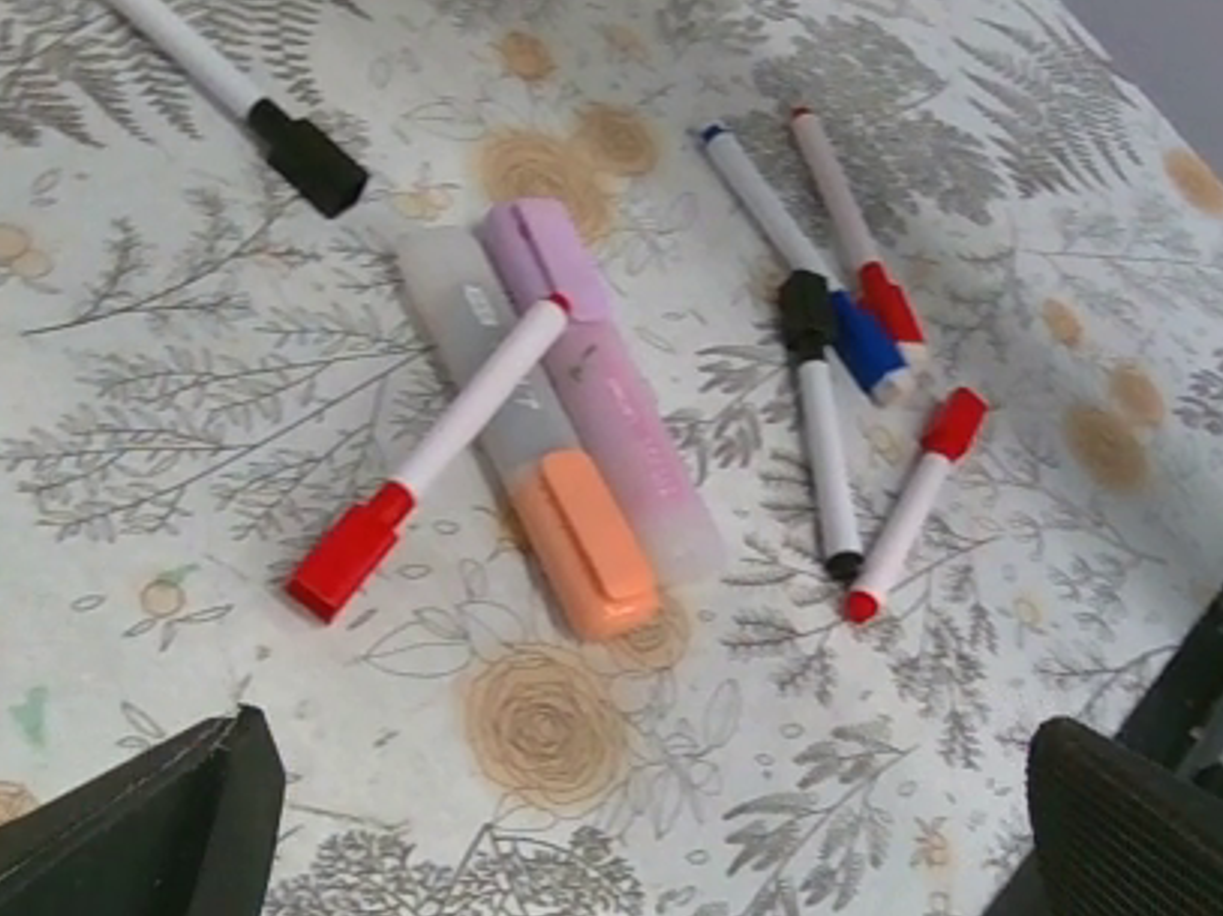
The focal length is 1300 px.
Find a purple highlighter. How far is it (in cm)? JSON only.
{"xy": [530, 238], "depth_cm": 34.9}
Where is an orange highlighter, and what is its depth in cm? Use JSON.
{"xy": [575, 524], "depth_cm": 31.0}
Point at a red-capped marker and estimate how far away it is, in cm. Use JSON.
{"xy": [963, 412], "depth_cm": 41.3}
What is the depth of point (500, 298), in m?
0.344
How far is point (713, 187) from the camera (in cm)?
42.5
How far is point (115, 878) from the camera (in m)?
0.104
